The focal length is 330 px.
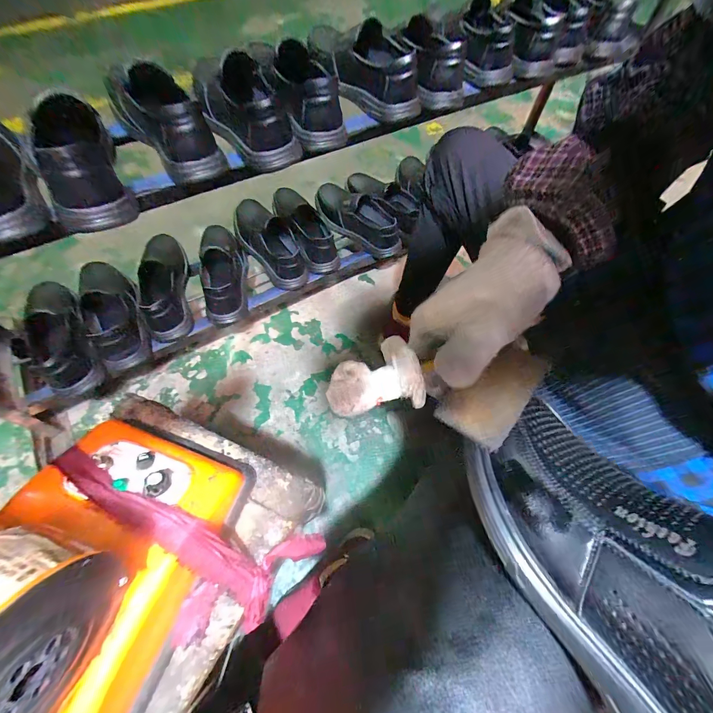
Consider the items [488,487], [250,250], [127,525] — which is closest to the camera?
[488,487]

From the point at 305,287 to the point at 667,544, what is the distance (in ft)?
2.522

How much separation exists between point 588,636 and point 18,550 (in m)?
0.330

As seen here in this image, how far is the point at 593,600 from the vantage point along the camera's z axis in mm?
175

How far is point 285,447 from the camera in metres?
0.713

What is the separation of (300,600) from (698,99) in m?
0.701

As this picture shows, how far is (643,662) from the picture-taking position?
16.3 centimetres

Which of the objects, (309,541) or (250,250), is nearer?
(309,541)

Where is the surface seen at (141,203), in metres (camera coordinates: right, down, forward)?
(-0.322, -0.230, 0.496)

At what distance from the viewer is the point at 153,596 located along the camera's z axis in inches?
11.06

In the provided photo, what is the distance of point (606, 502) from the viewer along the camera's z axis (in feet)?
0.663

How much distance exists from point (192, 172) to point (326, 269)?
0.388 m

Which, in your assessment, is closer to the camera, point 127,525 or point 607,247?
point 607,247

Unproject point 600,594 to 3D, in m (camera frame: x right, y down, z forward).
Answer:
(0.129, 0.126, 0.175)

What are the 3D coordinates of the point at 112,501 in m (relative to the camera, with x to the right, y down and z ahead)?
(-0.225, 0.134, 0.305)

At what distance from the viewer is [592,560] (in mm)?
183

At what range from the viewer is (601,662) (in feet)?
0.585

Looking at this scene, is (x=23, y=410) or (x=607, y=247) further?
(x=23, y=410)

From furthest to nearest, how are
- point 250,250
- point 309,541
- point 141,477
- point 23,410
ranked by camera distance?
point 250,250 → point 23,410 → point 309,541 → point 141,477

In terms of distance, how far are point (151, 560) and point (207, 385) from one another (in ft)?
1.795

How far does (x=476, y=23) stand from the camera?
0.698m

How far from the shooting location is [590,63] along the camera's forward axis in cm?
77.1

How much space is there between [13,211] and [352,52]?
59.3 centimetres
